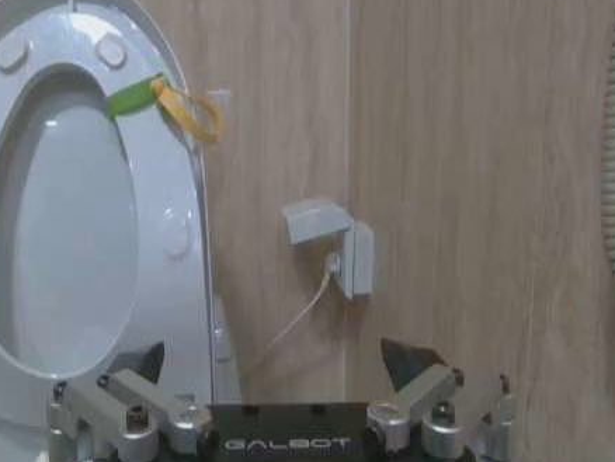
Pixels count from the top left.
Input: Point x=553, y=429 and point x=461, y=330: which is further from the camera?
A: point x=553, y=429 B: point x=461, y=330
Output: B: point x=461, y=330
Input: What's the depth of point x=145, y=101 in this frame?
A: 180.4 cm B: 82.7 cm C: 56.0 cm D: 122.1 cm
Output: C: 56.0 cm
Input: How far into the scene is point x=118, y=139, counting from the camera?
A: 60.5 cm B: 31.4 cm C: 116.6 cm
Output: A: 60.5 cm
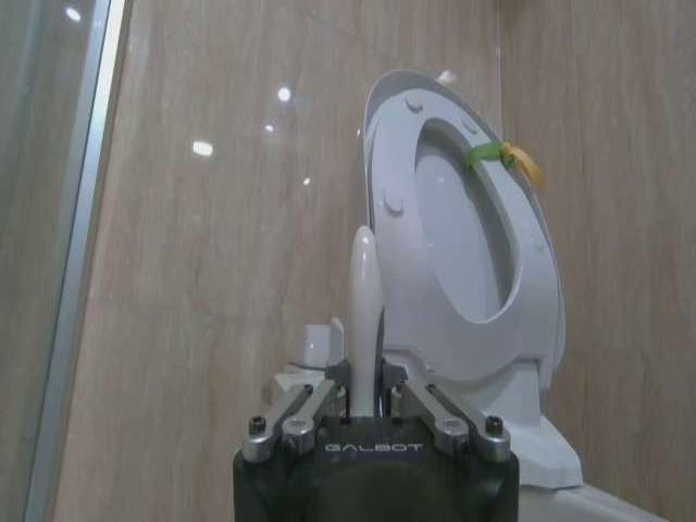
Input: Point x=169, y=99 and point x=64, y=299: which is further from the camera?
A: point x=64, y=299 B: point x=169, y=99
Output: B: point x=169, y=99
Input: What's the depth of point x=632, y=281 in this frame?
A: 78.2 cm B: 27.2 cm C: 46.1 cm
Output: A: 78.2 cm
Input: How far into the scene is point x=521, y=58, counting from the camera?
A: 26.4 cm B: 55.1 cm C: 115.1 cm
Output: C: 115.1 cm
